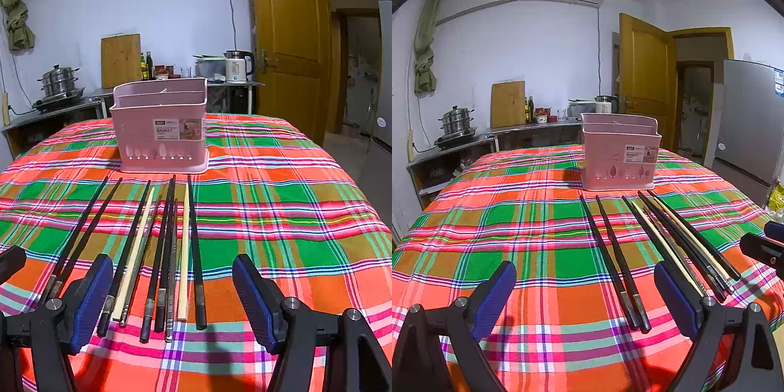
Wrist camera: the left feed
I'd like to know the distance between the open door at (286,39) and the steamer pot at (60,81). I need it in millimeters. roughly 1717 millimeters
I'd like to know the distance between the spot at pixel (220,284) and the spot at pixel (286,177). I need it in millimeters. roughly 216 millimeters
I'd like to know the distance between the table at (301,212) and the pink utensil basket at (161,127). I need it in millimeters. roughly 227 millimeters
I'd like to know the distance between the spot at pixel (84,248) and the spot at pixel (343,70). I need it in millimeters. roughly 3743 millimeters
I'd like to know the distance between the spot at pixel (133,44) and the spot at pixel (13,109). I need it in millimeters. roughly 1043 millimeters
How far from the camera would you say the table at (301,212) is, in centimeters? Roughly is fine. Estimated at 27 centimeters.
